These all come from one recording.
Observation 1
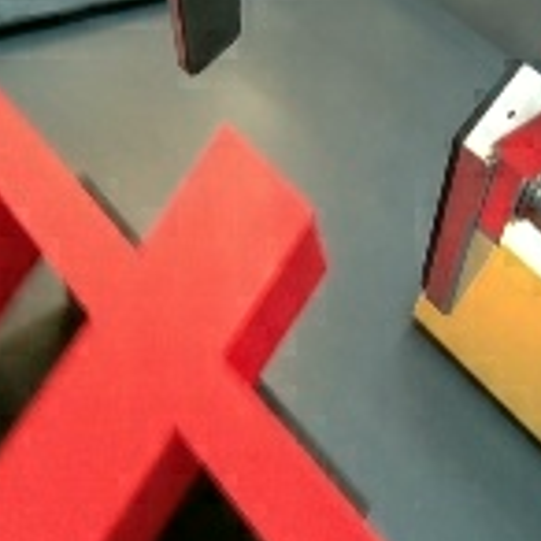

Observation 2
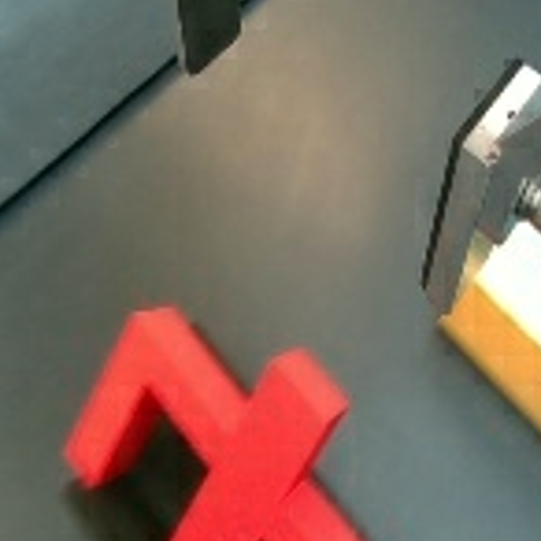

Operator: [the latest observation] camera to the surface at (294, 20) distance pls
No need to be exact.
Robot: 442 mm
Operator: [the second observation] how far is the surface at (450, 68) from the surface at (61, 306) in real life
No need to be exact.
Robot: 303 mm
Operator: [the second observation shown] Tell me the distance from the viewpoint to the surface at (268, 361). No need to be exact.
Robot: 339 mm
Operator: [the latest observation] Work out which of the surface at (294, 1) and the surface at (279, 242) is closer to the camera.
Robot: the surface at (279, 242)
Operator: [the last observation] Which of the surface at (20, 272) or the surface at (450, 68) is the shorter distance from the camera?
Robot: the surface at (20, 272)
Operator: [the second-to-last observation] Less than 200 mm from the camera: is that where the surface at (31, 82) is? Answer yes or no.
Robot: no
